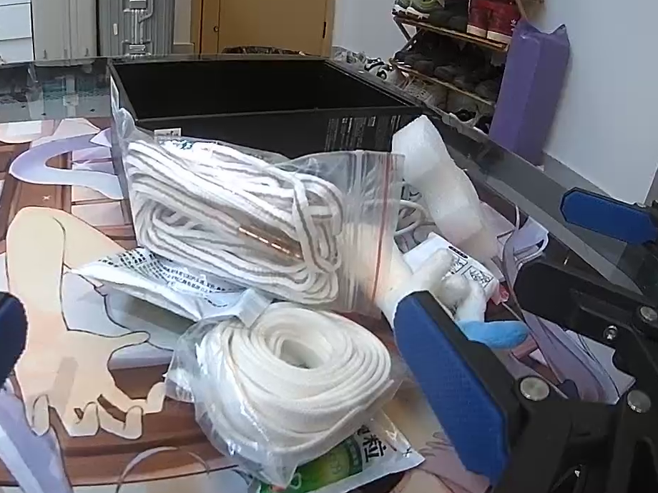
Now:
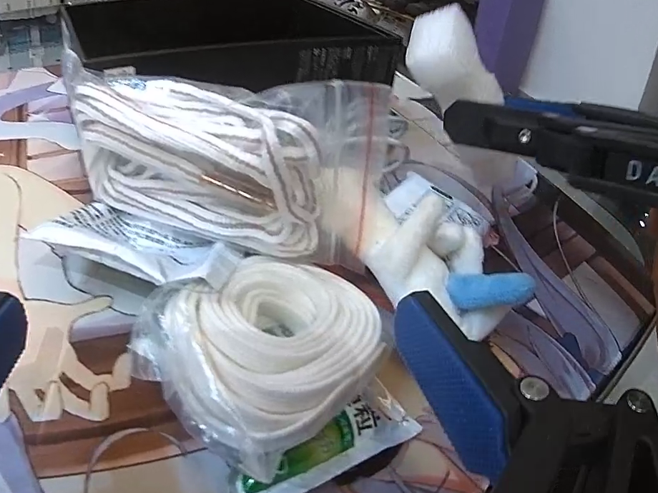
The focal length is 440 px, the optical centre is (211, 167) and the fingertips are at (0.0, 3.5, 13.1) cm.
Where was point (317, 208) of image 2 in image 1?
[339, 260]
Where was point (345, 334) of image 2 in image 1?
[358, 370]
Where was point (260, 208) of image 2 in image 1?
[288, 259]
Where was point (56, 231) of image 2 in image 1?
[103, 268]
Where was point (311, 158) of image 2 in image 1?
[334, 216]
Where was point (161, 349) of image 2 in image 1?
[195, 375]
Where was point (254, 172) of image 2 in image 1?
[285, 227]
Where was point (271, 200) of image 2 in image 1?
[298, 252]
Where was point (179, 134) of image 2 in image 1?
[220, 191]
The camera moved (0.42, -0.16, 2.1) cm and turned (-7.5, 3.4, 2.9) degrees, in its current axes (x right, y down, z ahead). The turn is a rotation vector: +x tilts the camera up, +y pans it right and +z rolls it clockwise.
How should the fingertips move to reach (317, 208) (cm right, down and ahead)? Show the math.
Same point in image 1: (339, 260)
Lens distortion: too large to triangulate
Depth ≈ 14.2 cm
Right of the camera = (x - centre x) × depth / focal length = (317 - 211) × 14.2 / 440 = 3.4 cm
Down from the camera = (y - centre y) × depth / focal length = (208 - 167) × 14.2 / 440 = 1.3 cm
From the fingertips = (right, down, depth) - fingertips = (3.4, 1.3, 14.2) - (0.0, 3.5, 13.1) = (3.4, -2.2, 1.1) cm
Between the fingers? no
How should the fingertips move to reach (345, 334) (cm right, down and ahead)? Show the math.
Same point in image 1: (358, 370)
Lens distortion: too large to triangulate
Depth ≈ 11.6 cm
Right of the camera ≈ 3.9 cm
Down from the camera ≈ 4.8 cm
From the fingertips = (right, down, depth) - fingertips = (3.9, 4.8, 11.6) - (0.0, 3.5, 13.1) = (3.9, 1.3, -1.5) cm
Between the fingers? maybe
